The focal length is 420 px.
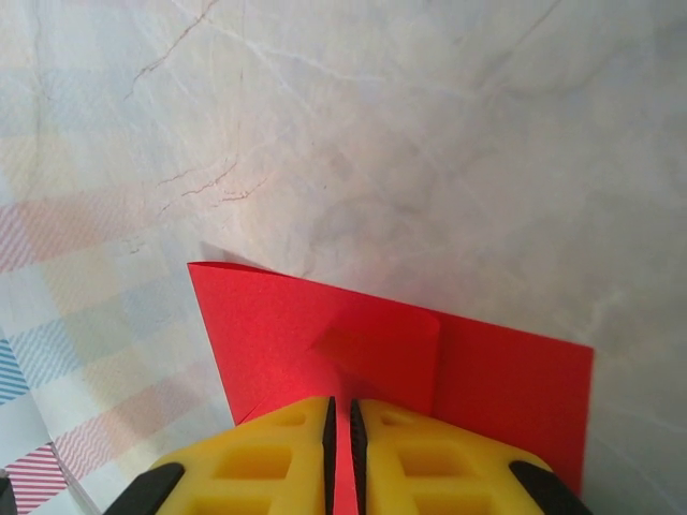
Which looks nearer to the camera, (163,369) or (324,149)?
(324,149)

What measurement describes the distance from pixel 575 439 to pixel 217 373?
0.107 m

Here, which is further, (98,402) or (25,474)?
(25,474)

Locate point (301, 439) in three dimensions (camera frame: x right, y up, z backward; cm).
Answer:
(-0.6, -3.0, -6.9)

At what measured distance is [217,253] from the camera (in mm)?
111

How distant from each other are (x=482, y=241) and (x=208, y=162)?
6.8 cm

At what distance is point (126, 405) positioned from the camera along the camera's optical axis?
0.234 meters

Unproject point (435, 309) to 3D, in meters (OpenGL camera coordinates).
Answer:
(0.016, -0.008, -0.070)

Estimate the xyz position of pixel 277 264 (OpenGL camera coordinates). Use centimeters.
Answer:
(-1.4, -0.1, -9.5)

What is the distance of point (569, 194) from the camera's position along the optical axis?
2.00 inches

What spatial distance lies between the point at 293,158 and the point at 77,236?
0.154 m

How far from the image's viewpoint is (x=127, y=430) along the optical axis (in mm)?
254

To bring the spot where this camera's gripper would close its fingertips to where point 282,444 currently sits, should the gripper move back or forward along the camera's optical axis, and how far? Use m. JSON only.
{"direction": "back", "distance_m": 0.024}

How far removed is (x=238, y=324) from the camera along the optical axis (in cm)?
11.3

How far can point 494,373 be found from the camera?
0.216 ft

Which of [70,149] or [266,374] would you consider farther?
[70,149]

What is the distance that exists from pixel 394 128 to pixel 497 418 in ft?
0.162

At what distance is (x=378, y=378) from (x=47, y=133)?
0.170 metres

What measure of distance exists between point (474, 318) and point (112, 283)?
163mm

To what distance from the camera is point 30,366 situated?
467 millimetres

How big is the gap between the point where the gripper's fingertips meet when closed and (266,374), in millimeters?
29

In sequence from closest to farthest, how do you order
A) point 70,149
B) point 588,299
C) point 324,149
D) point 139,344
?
point 588,299 → point 324,149 → point 70,149 → point 139,344

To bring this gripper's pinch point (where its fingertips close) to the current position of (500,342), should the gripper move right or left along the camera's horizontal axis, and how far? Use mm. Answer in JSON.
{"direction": "right", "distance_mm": 23}

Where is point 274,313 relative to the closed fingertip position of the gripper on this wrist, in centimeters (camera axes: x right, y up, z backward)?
(-1.7, 2.2, -0.7)

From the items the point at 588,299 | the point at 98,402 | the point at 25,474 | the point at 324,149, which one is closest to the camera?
the point at 588,299

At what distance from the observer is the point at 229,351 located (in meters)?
0.122

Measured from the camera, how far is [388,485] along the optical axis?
57 millimetres
